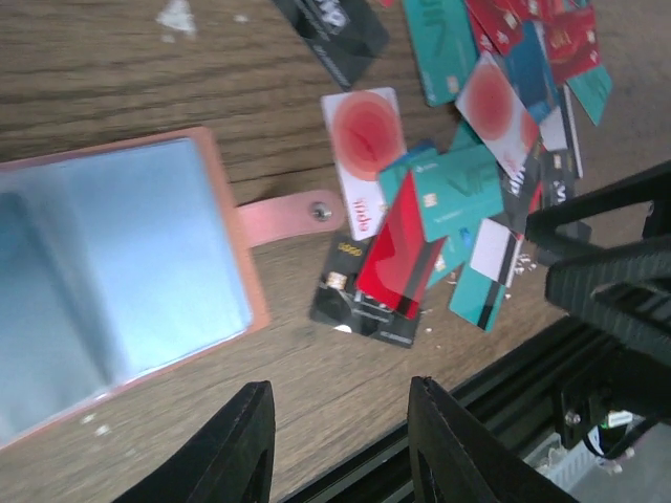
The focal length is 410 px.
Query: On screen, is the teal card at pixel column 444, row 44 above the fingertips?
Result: Yep.
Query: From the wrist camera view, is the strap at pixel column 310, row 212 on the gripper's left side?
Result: Yep.
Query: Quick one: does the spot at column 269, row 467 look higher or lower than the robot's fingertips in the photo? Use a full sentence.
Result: In the photo, the spot at column 269, row 467 appears lower than the robot's fingertips.
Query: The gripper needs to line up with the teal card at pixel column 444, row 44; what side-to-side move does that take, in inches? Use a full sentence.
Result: The left/right displacement of the teal card at pixel column 444, row 44 relative to the tool tip is 3 in right.
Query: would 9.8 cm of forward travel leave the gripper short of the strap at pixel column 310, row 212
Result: Yep.
